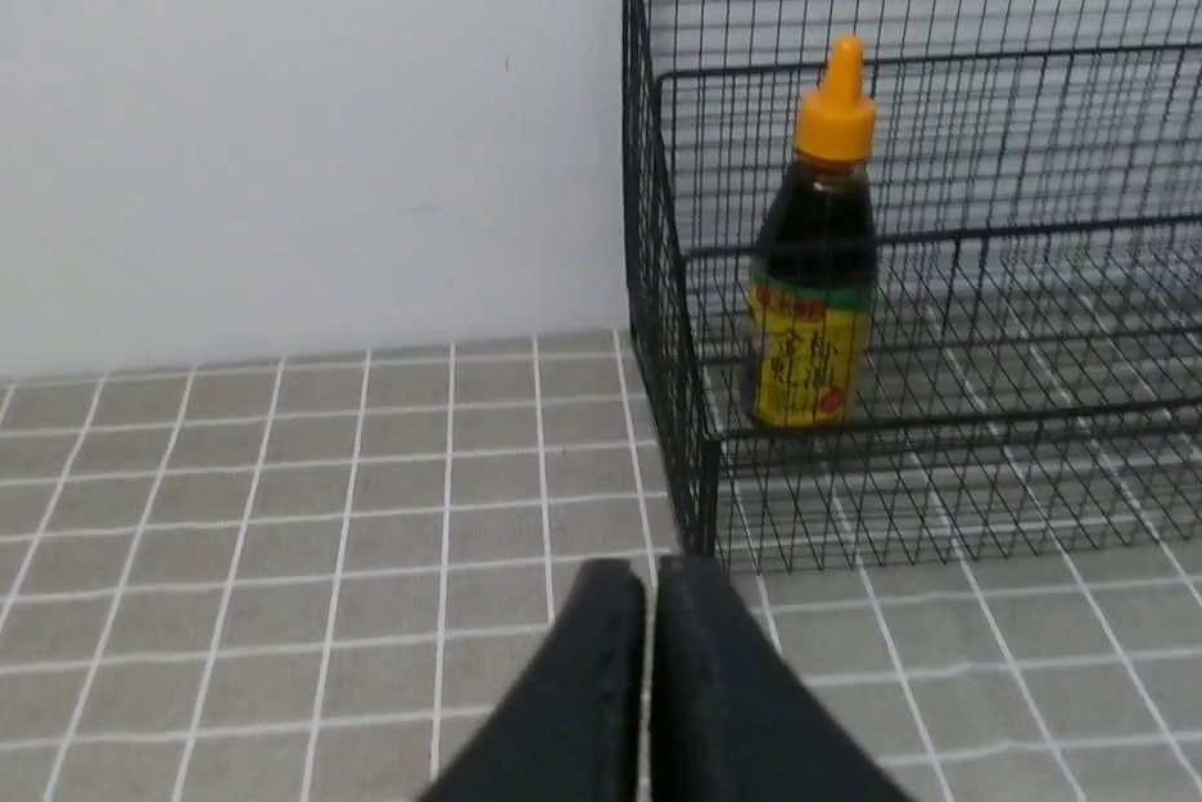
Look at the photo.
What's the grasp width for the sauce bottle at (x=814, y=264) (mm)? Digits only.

48

